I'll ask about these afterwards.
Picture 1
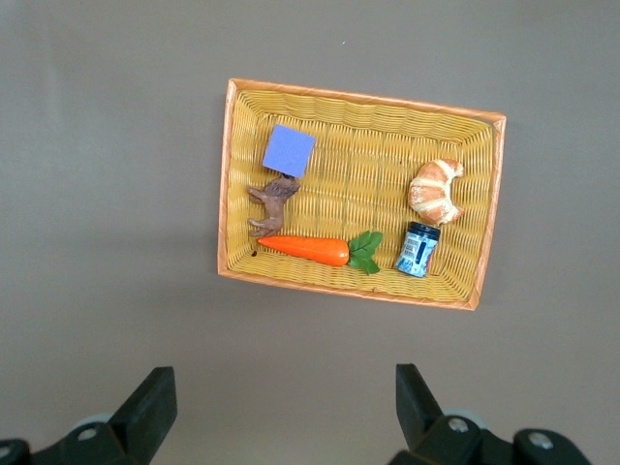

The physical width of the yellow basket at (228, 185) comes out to 39.5 centimetres.
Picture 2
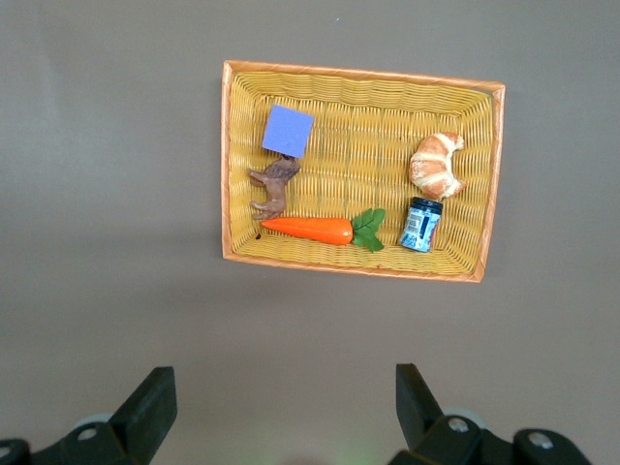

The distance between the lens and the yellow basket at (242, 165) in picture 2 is 56.9 centimetres.
